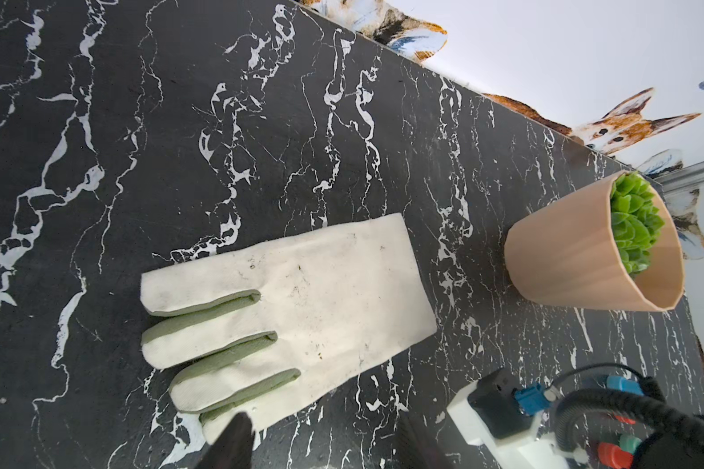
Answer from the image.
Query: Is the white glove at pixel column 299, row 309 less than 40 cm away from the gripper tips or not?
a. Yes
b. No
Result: a
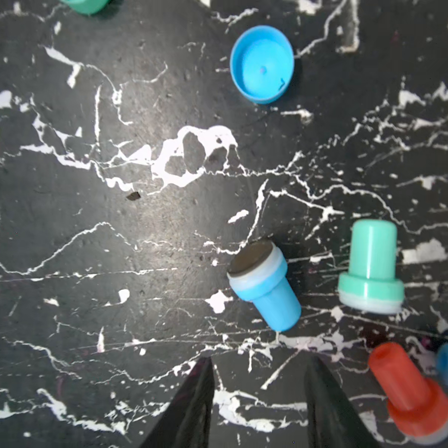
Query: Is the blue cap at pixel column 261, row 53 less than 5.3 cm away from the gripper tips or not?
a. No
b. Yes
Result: a
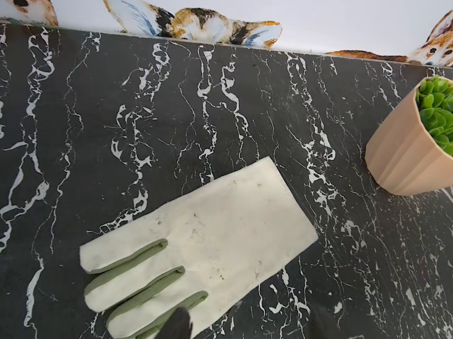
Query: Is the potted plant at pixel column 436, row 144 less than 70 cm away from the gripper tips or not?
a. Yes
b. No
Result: a
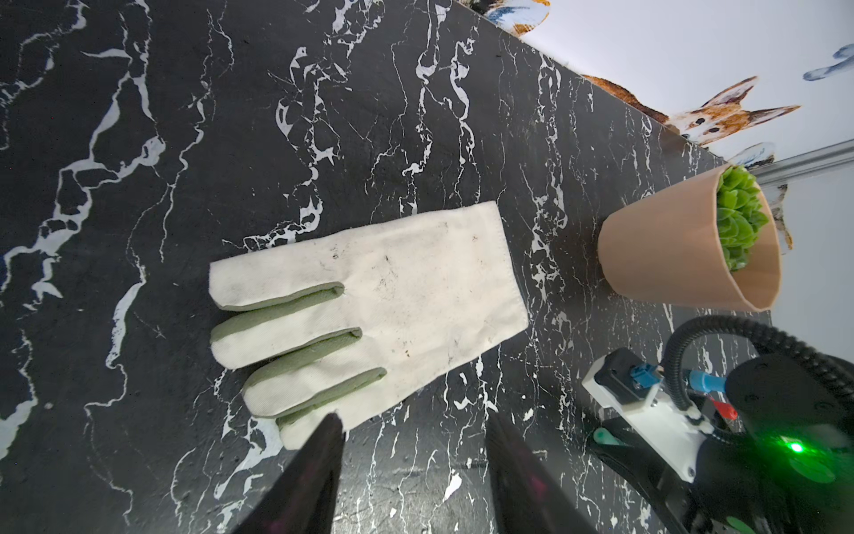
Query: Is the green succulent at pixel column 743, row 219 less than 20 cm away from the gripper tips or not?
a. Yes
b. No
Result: b
